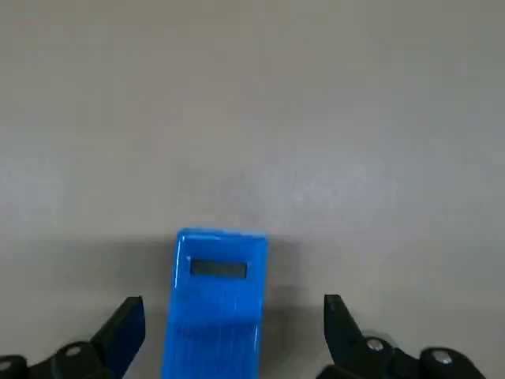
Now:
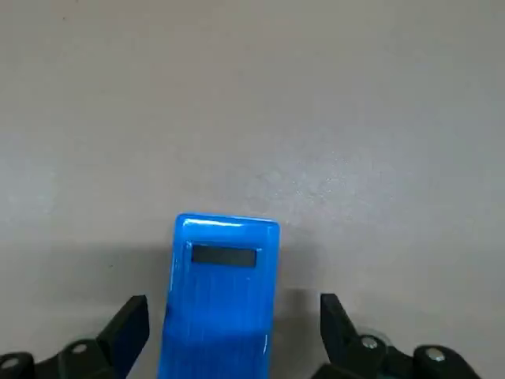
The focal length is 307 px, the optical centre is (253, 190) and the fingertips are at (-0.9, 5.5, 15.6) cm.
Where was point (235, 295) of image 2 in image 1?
[228, 300]
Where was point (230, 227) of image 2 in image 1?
[223, 243]
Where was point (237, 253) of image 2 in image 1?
[229, 265]
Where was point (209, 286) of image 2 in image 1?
[205, 293]
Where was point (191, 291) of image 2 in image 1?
[189, 297]
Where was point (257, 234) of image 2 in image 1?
[247, 250]
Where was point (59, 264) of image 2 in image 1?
[65, 258]
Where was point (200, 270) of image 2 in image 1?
[197, 280]
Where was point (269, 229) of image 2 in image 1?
[258, 244]
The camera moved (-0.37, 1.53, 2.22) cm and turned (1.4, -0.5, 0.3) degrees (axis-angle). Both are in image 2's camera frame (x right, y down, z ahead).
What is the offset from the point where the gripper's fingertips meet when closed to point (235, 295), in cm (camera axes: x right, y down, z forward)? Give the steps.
Match in image 1: (228, 300)
Lens distortion: small
Without the rotation = (228, 300) rotated by (-1.4, 0.5, -0.3) degrees = (231, 309)
Disparity in y = 309 - 295 = 14 px
Pixels from centre = 309 - 190 = 119 px
Depth = (focal length * move down - pixels from centre * move ahead) / disparity = (307 * 1.53 - 119 * 2.22) / 14 = (469.71 - 264.18) / 14 = 205.53 / 14 = 14.7 cm
Right of the camera = (x - centre x) * depth / focal length = (235 - 253) * 14.7 / 307 = -0.9 cm
Down from the camera = (y - centre y) * depth / focal length = (295 - 190) * 14.7 / 307 = 5.0 cm
Offset = (right, down, depth) - fingertips = (-0.9, 5.0, 14.7) - (-0.9, 5.5, 15.6) = (0.0, -0.5, -0.9) cm
Would the fingertips close on that exact spot? yes
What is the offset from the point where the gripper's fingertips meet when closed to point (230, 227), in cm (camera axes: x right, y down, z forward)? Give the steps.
Match in image 1: (223, 243)
Lens distortion: small
Without the rotation = (223, 243) rotated by (-1.4, 0.5, -0.3) degrees = (226, 251)
Disparity in y = 251 - 227 = 24 px
Pixels from centre = 251 - 190 = 61 px
Depth = (focal length * move down - pixels from centre * move ahead) / disparity = (307 * 1.53 - 61 * 2.22) / 24 = (469.71 - 135.42) / 24 = 334.29 / 24 = 13.9 cm
Right of the camera = (x - centre x) * depth / focal length = (230 - 253) * 13.9 / 307 = -1.0 cm
Down from the camera = (y - centre y) * depth / focal length = (227 - 190) * 13.9 / 307 = 1.7 cm
Offset = (right, down, depth) - fingertips = (-1.0, 1.7, 13.9) - (-0.9, 5.5, 15.6) = (-0.1, -3.8, -1.7) cm
Would the fingertips close on that exact spot? no
